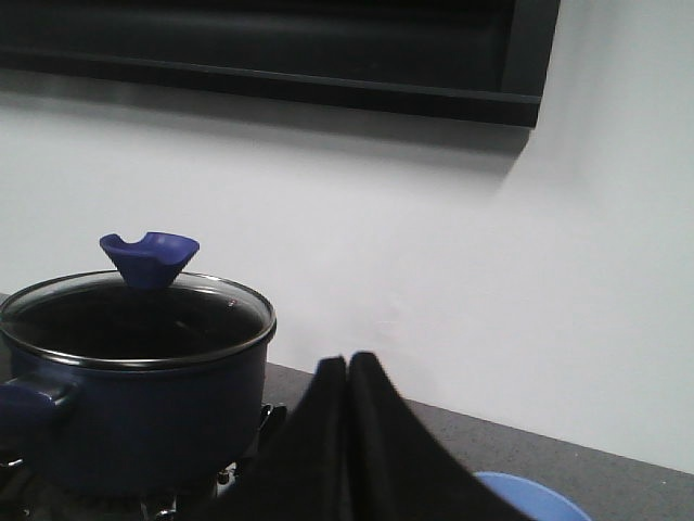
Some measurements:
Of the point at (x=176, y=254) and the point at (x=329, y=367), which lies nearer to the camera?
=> Should be the point at (x=329, y=367).
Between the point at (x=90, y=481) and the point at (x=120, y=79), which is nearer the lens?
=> The point at (x=90, y=481), I think.
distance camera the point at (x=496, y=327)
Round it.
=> It's about 57 cm away.
